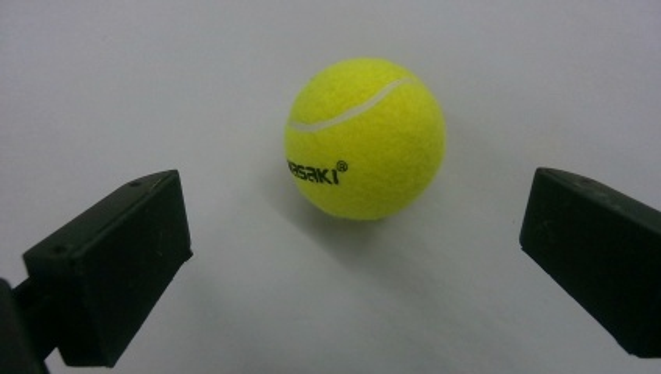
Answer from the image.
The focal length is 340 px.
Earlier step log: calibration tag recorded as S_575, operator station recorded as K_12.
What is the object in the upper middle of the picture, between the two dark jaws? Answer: It is a tennis ball.
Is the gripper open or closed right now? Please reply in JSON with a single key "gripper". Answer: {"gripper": "open"}
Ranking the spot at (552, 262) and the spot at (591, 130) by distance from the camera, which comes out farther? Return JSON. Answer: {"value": "spot at (591, 130)"}
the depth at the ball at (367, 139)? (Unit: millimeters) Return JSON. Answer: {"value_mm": 113}
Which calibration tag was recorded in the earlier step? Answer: The calibration tag recorded was S_575.
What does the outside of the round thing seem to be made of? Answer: It seems to be covered in fuzzy felt.
